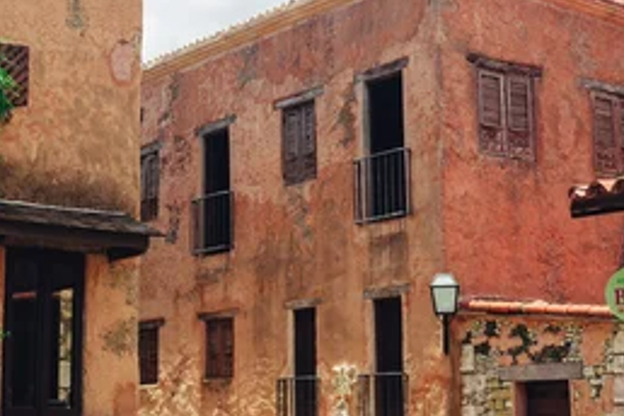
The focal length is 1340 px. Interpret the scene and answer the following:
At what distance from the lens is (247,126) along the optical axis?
23.3m

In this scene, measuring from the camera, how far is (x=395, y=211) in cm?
2054

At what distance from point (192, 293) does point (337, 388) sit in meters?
4.29

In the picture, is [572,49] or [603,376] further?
[572,49]

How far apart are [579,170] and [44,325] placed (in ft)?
36.6

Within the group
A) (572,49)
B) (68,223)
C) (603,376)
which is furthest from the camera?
(572,49)

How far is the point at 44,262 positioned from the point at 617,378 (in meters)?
8.12

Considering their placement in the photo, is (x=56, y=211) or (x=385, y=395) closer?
(x=56, y=211)

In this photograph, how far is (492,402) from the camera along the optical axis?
18.5 metres

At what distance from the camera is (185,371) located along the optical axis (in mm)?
23861

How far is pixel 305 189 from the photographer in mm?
22100

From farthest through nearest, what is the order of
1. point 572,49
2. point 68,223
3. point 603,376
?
point 572,49 > point 603,376 > point 68,223

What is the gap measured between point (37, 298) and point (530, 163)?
10.1 m

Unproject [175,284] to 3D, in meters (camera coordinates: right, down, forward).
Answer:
(-2.50, 1.40, 24.45)

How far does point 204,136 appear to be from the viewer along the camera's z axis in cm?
2442

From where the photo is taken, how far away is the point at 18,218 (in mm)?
12133

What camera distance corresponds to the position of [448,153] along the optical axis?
1981 centimetres

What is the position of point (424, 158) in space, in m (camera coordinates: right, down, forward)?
(1.63, -0.73, 20.01)

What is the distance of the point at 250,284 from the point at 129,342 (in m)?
9.71

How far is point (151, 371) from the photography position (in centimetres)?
2475

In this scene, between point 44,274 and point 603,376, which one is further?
point 603,376

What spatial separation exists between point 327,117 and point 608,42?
4.71 m

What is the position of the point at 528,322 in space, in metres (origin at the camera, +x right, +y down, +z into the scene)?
(2.86, 1.53, 18.40)
